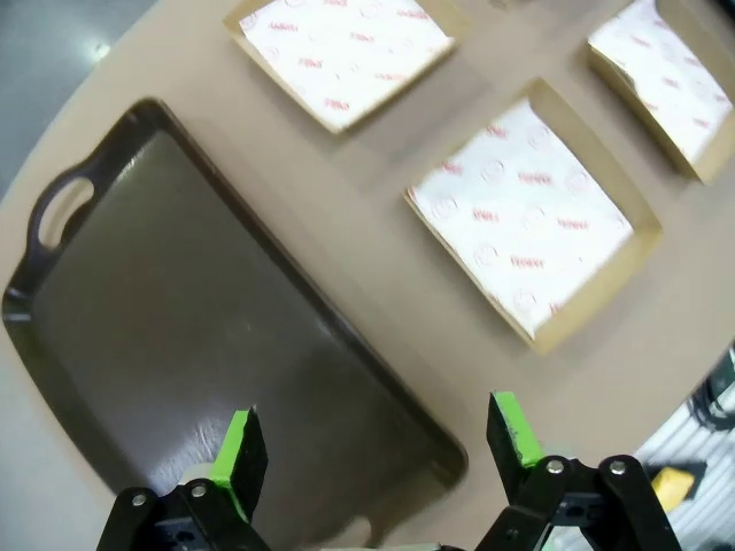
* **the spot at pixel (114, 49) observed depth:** 0.31 metres
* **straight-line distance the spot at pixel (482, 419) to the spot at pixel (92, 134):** 0.42 metres
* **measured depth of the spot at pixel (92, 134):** 0.31 metres
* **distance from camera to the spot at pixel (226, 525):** 0.08 metres
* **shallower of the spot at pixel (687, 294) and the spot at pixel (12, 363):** the spot at pixel (687, 294)
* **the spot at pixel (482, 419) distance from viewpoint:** 0.29 metres
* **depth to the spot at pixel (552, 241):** 0.28 metres
